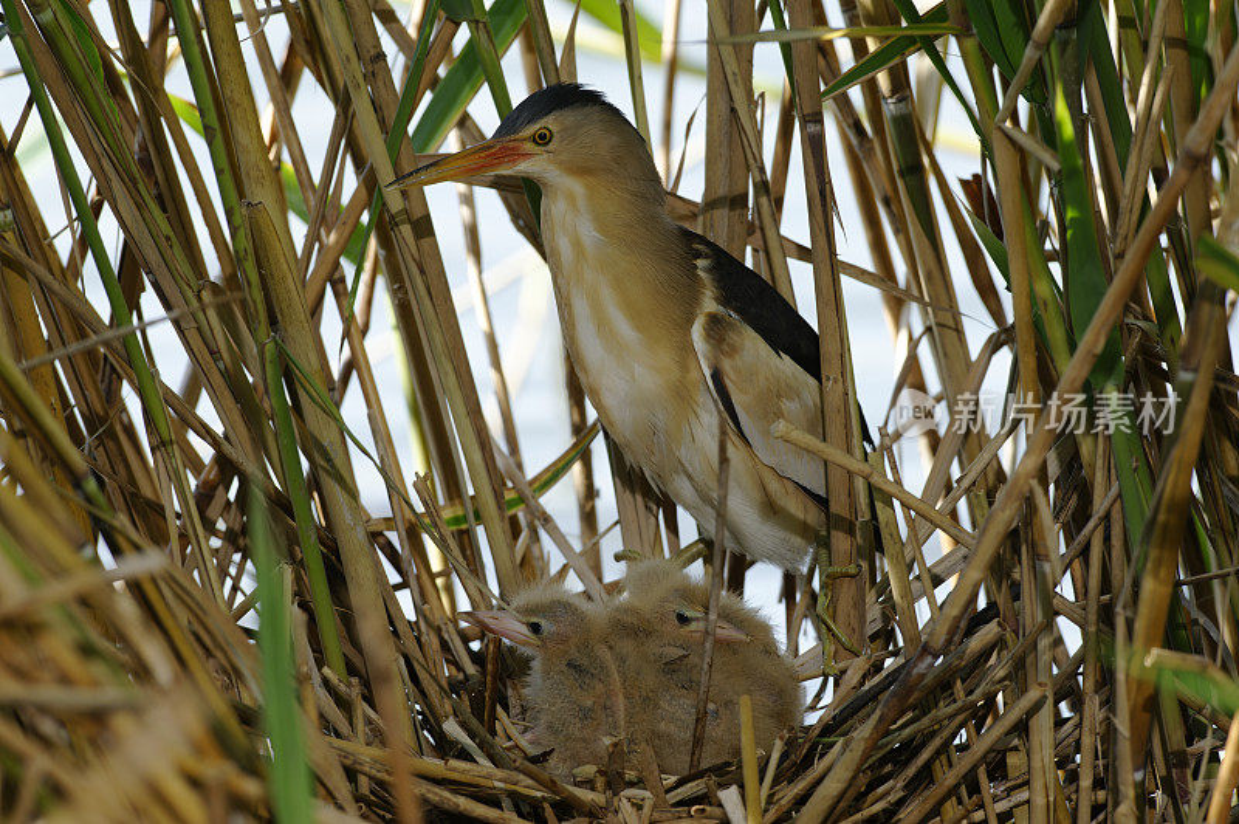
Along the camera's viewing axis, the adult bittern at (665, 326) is 70 cm out.
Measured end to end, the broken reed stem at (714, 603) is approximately 11 cm.
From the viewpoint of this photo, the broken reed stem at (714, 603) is 52 cm away.
